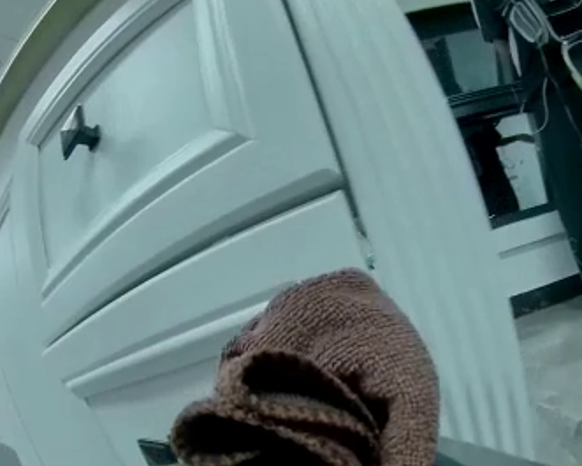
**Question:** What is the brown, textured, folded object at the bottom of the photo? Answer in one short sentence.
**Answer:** It is a folded brown cloth.

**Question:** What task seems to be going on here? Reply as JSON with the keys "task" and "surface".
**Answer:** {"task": "wiping with a cloth", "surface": "white cabinet front"}

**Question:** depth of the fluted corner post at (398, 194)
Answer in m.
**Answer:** about 0.101 meters

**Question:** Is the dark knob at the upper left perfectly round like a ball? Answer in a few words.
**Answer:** No, it is angular.

